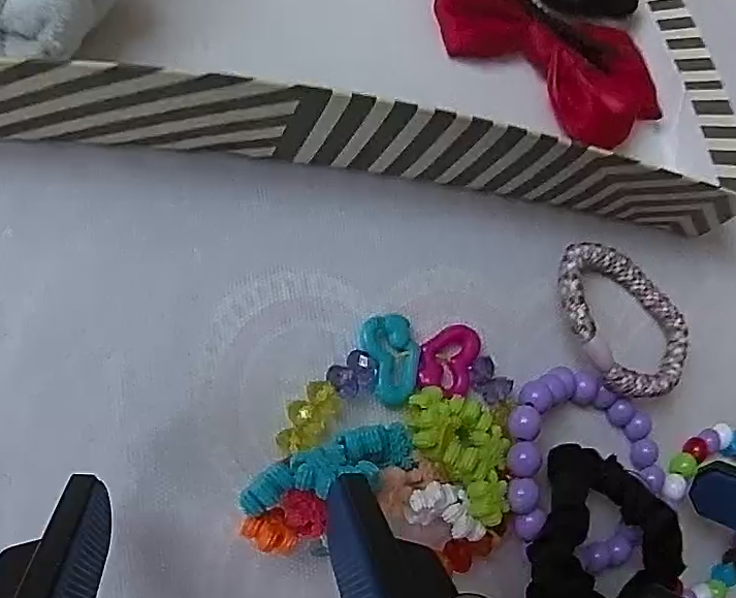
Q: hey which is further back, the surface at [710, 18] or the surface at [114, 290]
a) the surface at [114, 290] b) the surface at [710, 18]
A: b
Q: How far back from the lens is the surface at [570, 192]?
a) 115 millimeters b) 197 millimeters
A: b
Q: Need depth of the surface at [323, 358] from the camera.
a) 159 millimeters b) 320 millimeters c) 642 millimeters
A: a
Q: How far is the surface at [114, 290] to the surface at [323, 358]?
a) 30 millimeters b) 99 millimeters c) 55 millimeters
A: c
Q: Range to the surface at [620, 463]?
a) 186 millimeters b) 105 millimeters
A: a
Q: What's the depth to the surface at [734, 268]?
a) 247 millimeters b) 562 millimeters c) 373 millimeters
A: a
